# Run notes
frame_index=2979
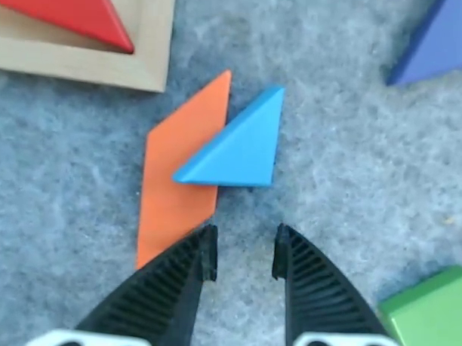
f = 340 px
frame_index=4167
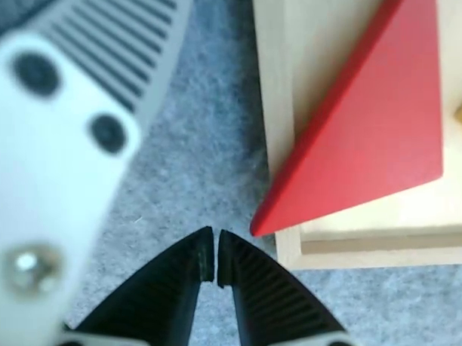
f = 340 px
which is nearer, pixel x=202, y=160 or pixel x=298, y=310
Pixel x=298, y=310

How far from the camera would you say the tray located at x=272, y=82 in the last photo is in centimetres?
10.8 cm

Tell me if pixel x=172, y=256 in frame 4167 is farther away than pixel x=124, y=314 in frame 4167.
Yep

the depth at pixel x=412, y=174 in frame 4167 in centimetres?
11.6 cm

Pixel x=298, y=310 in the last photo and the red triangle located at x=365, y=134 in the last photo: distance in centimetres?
5.9 cm

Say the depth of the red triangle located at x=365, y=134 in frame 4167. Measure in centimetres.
10.8 cm

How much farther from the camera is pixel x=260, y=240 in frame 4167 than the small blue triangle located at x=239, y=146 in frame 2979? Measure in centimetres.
4.2 cm

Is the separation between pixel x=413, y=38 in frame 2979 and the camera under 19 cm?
Yep

